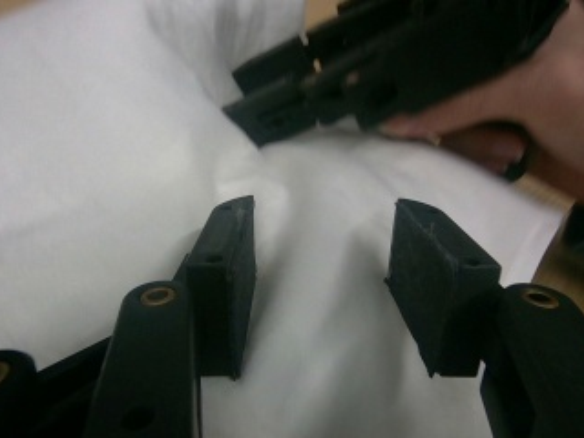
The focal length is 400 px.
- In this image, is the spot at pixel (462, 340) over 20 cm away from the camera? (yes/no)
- no
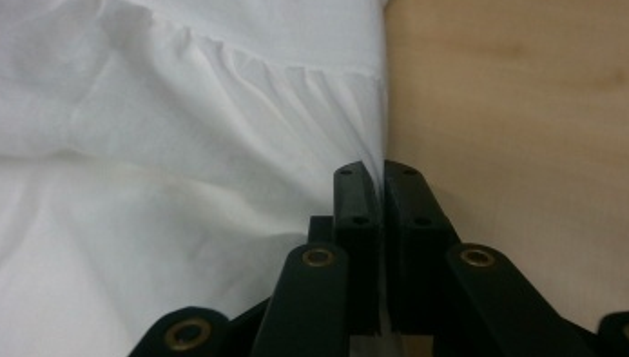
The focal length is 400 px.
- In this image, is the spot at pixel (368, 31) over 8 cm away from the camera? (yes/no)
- yes
